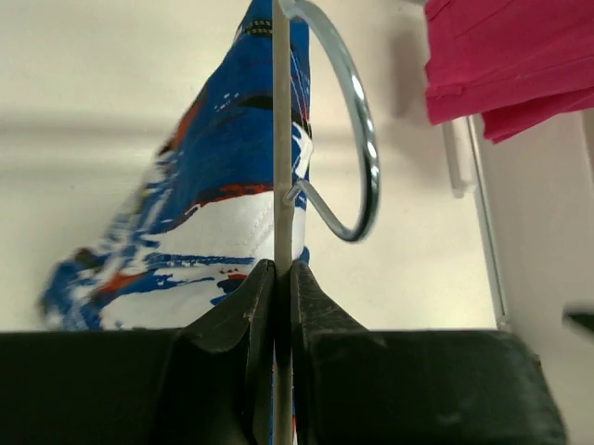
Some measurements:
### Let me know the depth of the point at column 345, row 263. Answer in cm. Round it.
53 centimetres

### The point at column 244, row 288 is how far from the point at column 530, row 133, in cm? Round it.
74 centimetres

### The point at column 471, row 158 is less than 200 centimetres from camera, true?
Yes

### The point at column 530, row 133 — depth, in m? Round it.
0.67 metres

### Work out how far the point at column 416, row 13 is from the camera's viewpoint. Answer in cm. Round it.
67 centimetres

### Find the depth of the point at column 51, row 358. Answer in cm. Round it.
3 centimetres

